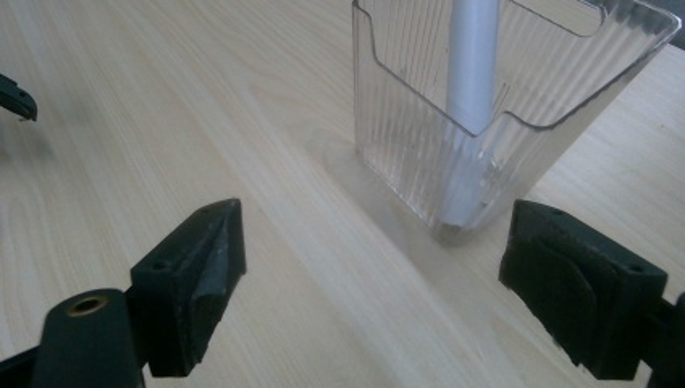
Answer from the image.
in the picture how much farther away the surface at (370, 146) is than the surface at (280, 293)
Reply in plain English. Depth difference is 30 millimetres.
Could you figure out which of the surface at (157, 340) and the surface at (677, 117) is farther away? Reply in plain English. The surface at (677, 117), by depth.
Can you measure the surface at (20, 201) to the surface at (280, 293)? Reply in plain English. Close to 181 millimetres.
